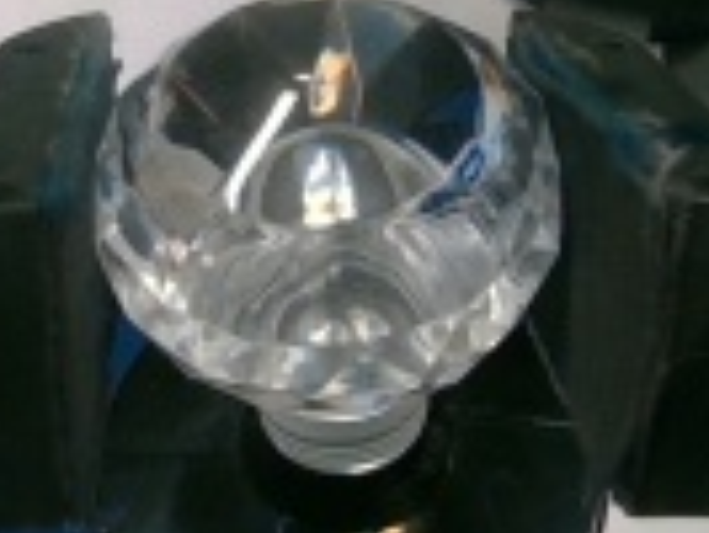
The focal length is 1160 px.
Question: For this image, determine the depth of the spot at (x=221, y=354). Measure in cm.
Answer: Roughly 9.1cm.

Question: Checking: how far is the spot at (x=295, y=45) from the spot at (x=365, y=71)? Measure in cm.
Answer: Roughly 0.7cm.

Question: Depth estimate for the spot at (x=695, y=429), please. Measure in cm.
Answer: Roughly 9.0cm.

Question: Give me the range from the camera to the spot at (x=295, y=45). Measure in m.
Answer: Roughly 0.101m.

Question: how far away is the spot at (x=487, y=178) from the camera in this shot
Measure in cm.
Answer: Roughly 9.7cm.

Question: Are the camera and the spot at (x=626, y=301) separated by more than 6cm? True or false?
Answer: True.

